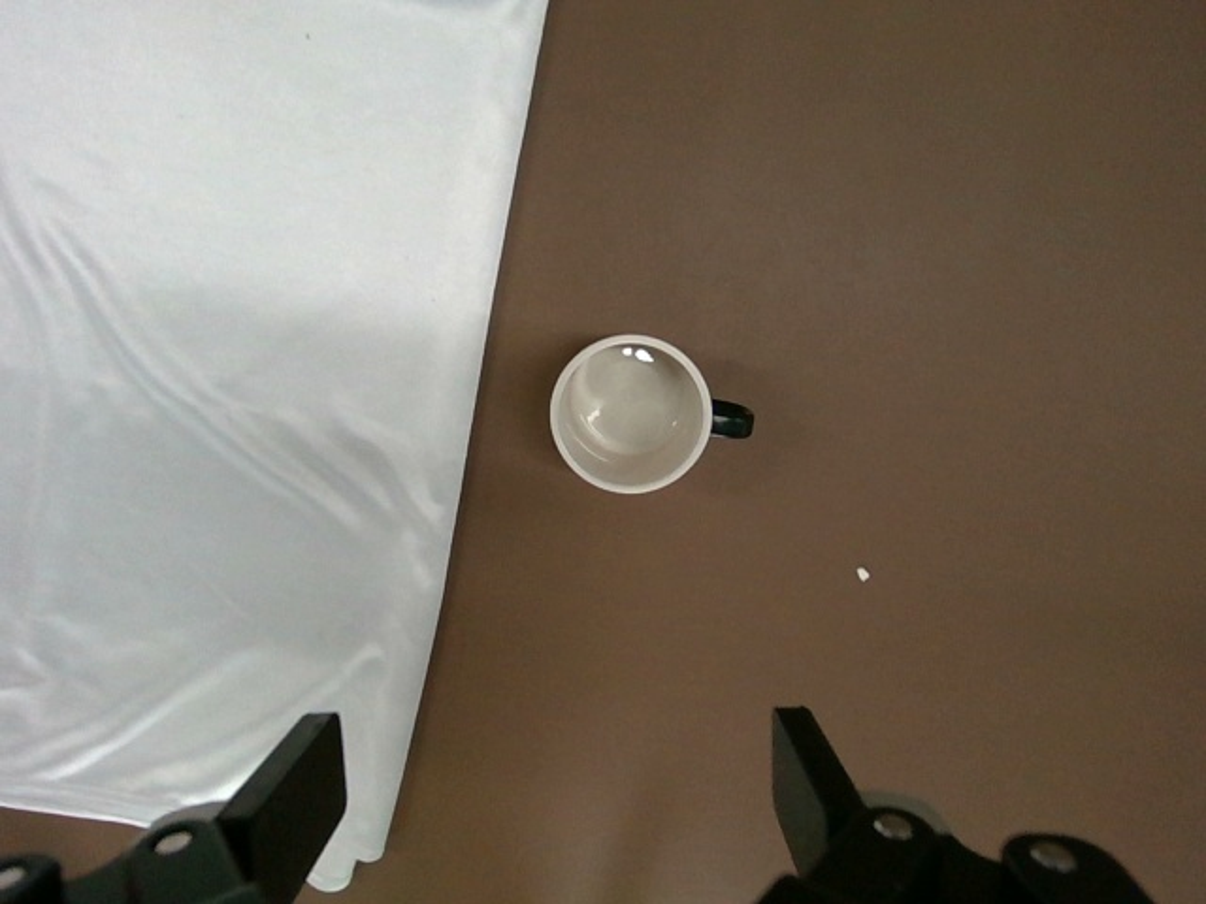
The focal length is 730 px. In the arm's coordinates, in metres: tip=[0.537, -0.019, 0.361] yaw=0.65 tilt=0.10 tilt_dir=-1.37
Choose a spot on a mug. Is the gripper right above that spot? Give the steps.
Mug: pixel (634, 413)
Going straight down, the gripper lands at: (608, 434)
Error right in the image ≈ 0.018 m
Error up in the image ≈ 0.015 m
Image right, in the arm's axes = (cos(yaw), sin(yaw)) = (cos(0.65), sin(0.65)) = (0.796, 0.605)
Image up, in the arm's axes = (-sin(yaw), cos(yaw)) = (-0.605, 0.796)
Move = error right × image right + error up × image up = 0.018 × (0.796, 0.605) + 0.015 × (-0.605, 0.796) = (0.005, 0.023) m
Target = tip + move = (0.537, -0.019) + (0.005, 0.023) = (0.542, 0.004) m
Length of the move = √(0.005² + 0.023²) = 0.024 m
Lined up (within 0.02 m)? 0.024 ≥ 0.02, so no
